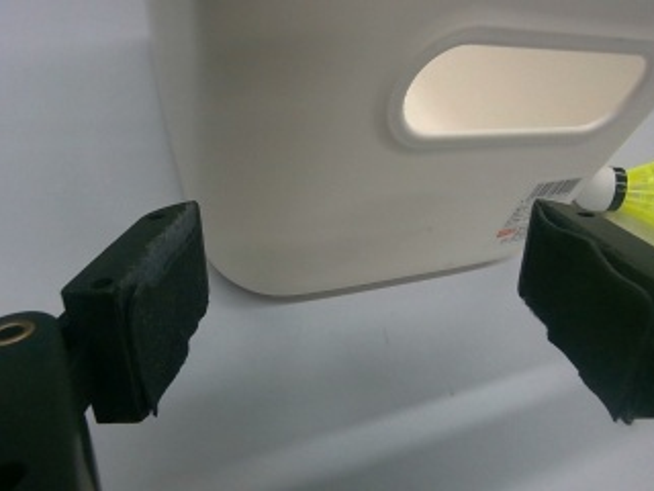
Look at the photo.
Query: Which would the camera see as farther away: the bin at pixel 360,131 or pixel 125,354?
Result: bin at pixel 360,131
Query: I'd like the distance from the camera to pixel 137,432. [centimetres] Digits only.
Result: 13.5
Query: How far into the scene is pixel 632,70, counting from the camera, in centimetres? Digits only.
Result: 13.7
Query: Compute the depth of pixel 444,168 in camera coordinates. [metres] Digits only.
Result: 0.134
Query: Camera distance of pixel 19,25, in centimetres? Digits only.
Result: 27.4
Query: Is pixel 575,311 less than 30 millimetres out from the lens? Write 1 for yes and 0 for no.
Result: 0
